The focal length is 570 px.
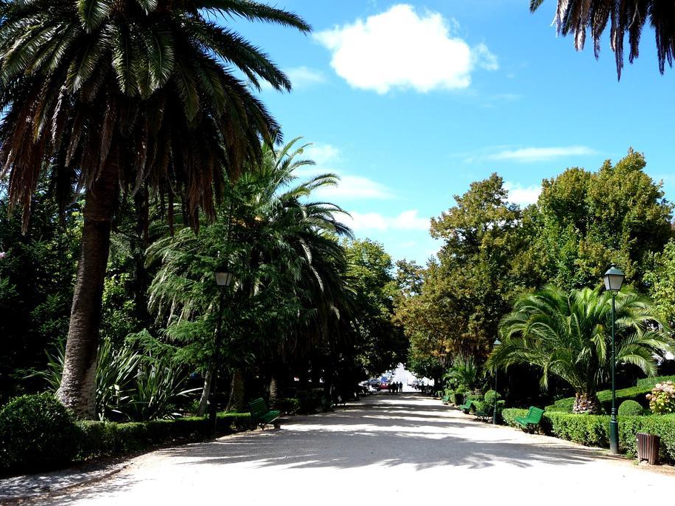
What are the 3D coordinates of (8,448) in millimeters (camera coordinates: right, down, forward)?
(-5231, 3112, 9123)

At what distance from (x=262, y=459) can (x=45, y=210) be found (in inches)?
765

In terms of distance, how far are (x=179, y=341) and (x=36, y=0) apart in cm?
1246

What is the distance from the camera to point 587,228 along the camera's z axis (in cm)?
4166

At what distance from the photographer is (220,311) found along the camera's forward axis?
16420 mm

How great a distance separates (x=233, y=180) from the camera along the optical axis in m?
14.2

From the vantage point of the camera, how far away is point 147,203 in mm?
15168

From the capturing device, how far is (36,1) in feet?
38.7

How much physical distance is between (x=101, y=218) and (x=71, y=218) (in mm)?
17177

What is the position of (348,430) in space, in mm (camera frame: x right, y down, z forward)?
(380, 6027, 19419)

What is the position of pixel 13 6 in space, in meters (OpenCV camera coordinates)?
(-6.62, -5.04, 11.72)

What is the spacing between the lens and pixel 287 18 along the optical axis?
13.5 metres

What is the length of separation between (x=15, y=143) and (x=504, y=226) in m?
27.2

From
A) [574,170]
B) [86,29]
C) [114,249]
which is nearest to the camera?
[86,29]

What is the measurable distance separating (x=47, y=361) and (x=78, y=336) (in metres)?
12.6

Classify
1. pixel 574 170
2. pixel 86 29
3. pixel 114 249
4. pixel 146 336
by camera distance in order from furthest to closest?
pixel 574 170 → pixel 114 249 → pixel 146 336 → pixel 86 29

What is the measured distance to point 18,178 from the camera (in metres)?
12.3

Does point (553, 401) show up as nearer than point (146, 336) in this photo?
No

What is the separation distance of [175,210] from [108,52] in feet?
37.6

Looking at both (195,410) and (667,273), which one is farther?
(667,273)

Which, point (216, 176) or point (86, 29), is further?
point (216, 176)

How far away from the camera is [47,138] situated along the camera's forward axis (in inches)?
480

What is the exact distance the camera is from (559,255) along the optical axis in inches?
1584
